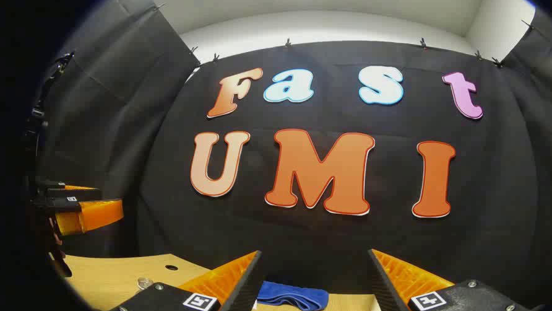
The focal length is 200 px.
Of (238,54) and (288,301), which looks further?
(238,54)

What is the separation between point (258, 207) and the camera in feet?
2.113

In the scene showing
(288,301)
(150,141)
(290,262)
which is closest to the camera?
(288,301)

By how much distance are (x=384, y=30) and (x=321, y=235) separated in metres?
1.279

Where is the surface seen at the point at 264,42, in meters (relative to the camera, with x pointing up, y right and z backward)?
(0.773, -0.108, -1.009)

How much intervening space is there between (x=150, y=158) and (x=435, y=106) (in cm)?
134.6

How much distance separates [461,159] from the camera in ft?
1.351

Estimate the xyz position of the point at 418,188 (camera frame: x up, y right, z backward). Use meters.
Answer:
(-0.105, 0.409, -0.454)

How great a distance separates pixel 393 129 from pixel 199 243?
85.5cm

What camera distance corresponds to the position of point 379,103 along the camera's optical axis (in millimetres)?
596

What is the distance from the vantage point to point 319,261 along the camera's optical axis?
1.714ft

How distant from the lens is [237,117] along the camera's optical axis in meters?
0.800

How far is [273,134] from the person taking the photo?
710mm

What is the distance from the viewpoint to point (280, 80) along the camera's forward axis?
798mm

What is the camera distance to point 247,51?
39.51 inches

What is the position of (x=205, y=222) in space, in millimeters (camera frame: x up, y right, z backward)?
(-280, -282, -686)

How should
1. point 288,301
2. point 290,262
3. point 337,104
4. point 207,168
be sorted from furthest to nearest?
1. point 207,168
2. point 337,104
3. point 290,262
4. point 288,301

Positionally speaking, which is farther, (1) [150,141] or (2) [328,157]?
(1) [150,141]

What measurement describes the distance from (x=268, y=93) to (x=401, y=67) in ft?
1.899

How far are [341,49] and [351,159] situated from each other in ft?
1.989

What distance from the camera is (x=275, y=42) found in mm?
978

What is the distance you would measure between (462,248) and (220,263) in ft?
2.825

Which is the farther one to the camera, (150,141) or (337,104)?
(150,141)
